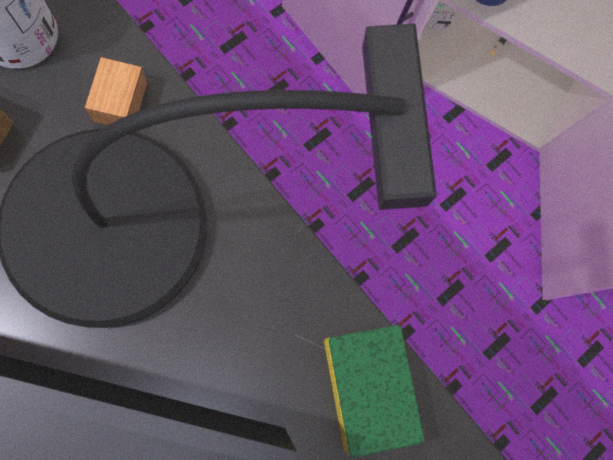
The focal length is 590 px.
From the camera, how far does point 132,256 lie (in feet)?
1.542

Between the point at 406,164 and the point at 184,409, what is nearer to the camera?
the point at 406,164

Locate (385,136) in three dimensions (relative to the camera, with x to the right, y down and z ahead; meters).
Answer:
(0.038, -0.045, 0.283)

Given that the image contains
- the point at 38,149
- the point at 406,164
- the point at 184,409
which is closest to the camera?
the point at 406,164

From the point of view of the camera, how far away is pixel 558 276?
4.580ft

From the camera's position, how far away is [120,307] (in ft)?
1.513

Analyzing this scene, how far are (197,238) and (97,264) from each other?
0.262 ft

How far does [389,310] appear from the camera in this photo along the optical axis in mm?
1424

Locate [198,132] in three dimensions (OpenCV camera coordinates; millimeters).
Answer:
(-94, -85, 515)

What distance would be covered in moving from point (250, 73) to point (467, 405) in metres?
0.976

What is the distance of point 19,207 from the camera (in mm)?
469

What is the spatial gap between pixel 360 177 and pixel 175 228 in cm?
104.6

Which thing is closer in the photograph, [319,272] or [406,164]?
[406,164]

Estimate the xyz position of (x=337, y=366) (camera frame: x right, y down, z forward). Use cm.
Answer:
(2.4, 10.5, 45.3)

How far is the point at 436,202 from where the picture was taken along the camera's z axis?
1.493m

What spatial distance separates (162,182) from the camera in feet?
1.591

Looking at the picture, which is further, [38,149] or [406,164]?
[38,149]

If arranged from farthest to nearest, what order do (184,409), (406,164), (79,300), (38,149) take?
(38,149) → (79,300) → (184,409) → (406,164)

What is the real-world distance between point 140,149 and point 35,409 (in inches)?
8.62

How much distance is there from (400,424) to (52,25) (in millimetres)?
434

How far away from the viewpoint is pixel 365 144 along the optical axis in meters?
1.506

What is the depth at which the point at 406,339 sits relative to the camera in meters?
1.414

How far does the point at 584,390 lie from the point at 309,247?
47.38 inches
